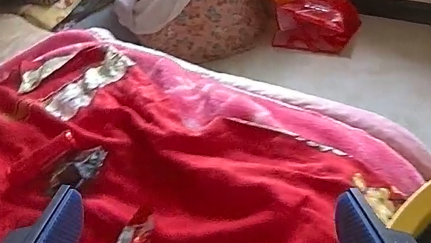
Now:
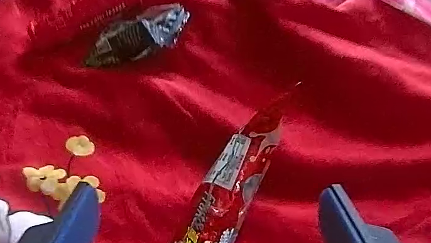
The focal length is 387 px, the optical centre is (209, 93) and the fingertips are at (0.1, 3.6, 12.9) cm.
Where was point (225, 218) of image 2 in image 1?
out of view
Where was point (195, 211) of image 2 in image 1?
out of view
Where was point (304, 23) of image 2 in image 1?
[174, 149]
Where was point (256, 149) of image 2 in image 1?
[138, 234]
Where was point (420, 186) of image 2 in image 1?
[246, 242]
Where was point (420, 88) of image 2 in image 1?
[246, 180]
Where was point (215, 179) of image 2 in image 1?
out of view
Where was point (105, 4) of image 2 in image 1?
[54, 151]
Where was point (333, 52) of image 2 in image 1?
[189, 167]
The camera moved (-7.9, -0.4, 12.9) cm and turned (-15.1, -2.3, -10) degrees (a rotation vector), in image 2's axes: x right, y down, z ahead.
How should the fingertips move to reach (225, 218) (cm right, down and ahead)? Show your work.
Same point in image 1: out of view, so can't triangulate
Depth ≈ 16.9 cm
Right of the camera ≈ 0.7 cm
Down from the camera ≈ 5.7 cm
From the fingertips = (right, down, depth) - fingertips = (0.7, 5.7, 16.9) - (0.1, 3.6, 12.9) = (0.6, 2.1, 4.0) cm
Between the fingers? no
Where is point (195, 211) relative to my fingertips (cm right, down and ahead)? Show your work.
Same point in image 1: out of view, so can't triangulate
Depth ≈ 16.8 cm
Right of the camera ≈ -0.7 cm
Down from the camera ≈ 5.3 cm
From the fingertips = (right, down, depth) - fingertips = (-0.7, 5.3, 16.8) - (0.1, 3.6, 12.9) = (-0.8, 1.7, 3.9) cm
Between the fingers? no
